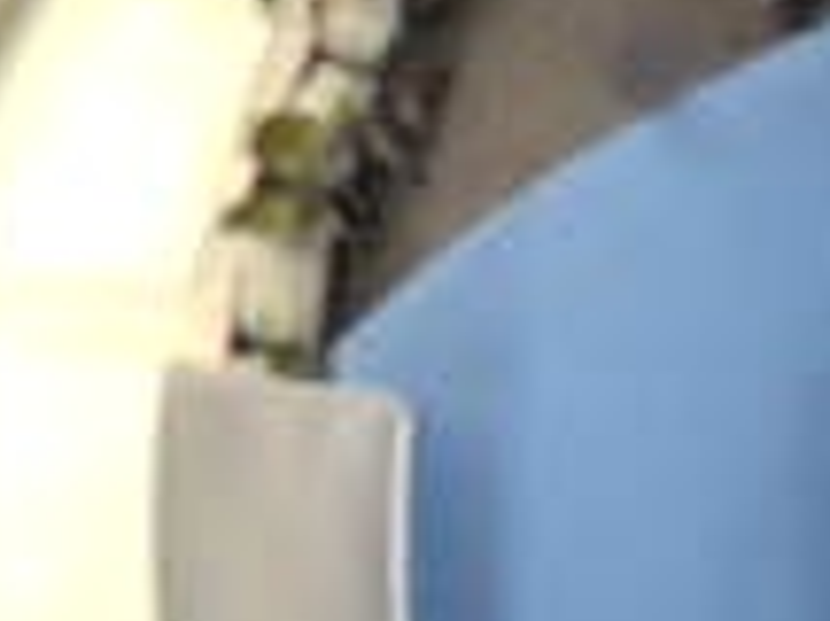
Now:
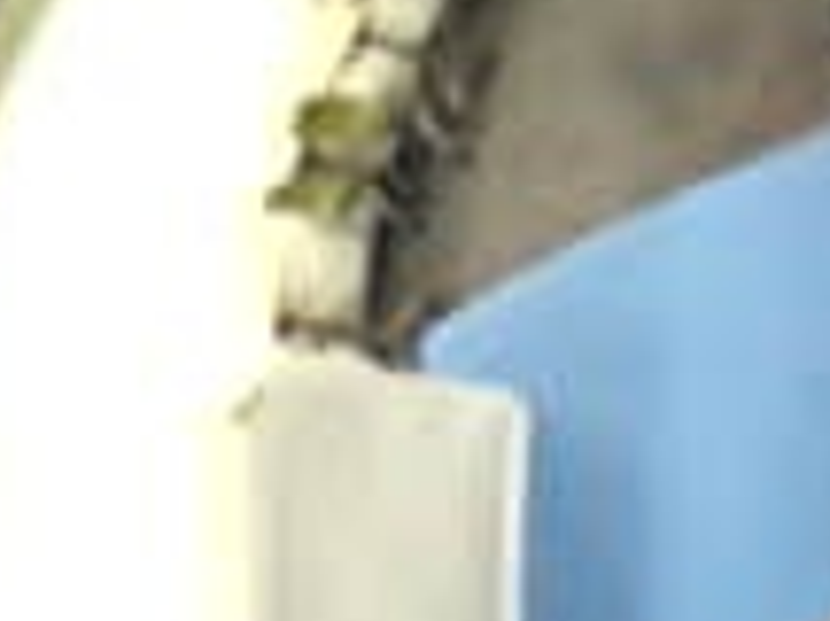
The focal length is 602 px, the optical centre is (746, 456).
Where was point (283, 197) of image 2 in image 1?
[239, 218]
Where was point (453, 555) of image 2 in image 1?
[336, 555]
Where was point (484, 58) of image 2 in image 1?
[440, 76]
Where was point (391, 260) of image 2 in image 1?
[349, 279]
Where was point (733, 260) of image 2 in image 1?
[581, 241]
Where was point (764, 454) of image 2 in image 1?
[603, 436]
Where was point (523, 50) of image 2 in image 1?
[477, 66]
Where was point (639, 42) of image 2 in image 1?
[587, 54]
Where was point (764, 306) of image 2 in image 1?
[605, 285]
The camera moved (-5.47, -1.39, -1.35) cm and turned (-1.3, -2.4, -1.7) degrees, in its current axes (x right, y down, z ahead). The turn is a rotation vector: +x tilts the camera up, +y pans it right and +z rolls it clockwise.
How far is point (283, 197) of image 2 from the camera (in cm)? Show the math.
Match in image 1: (239, 218)
Lens distortion: too large to triangulate
Depth by eye ~ 185.1 cm
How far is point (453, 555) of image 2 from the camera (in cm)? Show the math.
Match in image 1: (336, 555)
Lens distortion: too large to triangulate
Depth by eye ~ 32.8 cm
